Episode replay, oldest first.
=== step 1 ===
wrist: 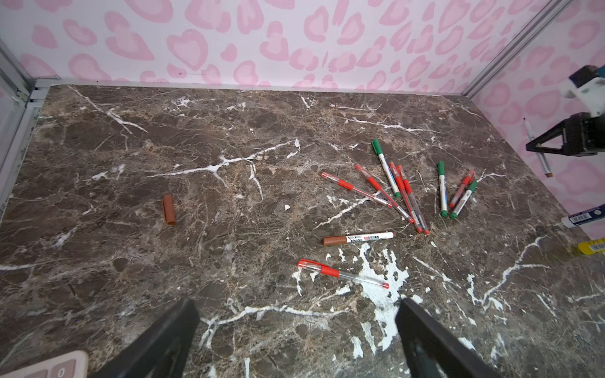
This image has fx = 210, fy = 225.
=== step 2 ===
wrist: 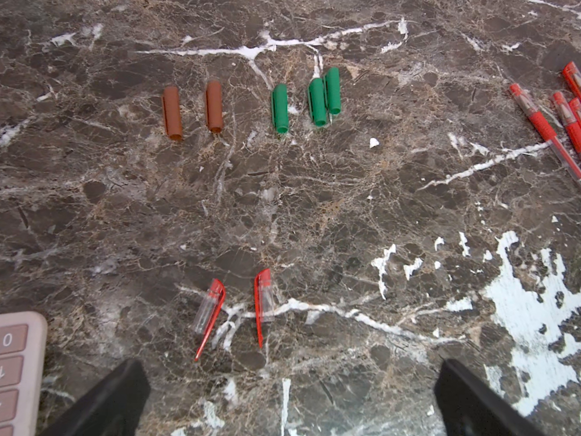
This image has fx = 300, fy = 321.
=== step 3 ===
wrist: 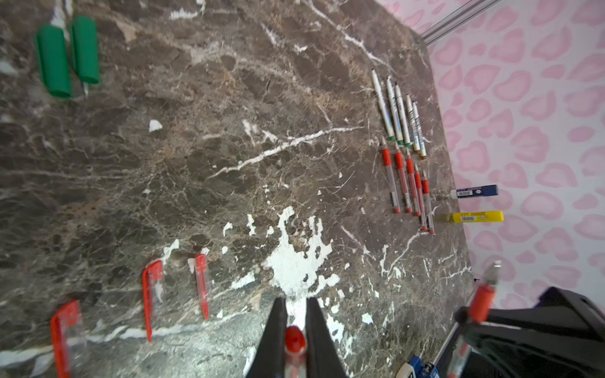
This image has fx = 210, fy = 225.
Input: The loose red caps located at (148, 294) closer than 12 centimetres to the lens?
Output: no
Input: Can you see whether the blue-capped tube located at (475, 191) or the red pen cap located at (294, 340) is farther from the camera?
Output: the blue-capped tube
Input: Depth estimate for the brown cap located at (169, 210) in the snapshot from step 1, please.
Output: 31.0 centimetres
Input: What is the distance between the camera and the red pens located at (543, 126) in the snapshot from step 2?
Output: 31.1 centimetres
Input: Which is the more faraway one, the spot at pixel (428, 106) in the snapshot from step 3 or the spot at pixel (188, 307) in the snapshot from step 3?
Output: the spot at pixel (428, 106) in the snapshot from step 3
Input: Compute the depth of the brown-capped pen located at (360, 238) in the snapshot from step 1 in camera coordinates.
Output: 36.1 centimetres
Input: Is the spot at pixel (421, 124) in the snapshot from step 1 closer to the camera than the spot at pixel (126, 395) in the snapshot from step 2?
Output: no
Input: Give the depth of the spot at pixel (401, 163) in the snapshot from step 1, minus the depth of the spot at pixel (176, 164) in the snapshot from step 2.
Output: 24.5 centimetres
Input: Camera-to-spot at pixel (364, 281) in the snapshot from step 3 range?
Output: 31.3 centimetres
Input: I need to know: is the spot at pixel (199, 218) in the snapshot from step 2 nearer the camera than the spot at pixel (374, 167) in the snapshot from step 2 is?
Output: yes
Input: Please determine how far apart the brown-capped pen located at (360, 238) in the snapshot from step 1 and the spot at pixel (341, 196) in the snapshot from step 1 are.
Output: 8.2 centimetres
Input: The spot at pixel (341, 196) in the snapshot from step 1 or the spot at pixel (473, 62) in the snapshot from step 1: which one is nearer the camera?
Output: the spot at pixel (341, 196) in the snapshot from step 1
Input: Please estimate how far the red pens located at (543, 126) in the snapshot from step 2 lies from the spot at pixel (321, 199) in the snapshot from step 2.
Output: 25.2 centimetres
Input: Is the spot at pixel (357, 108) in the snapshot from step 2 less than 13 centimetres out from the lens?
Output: no
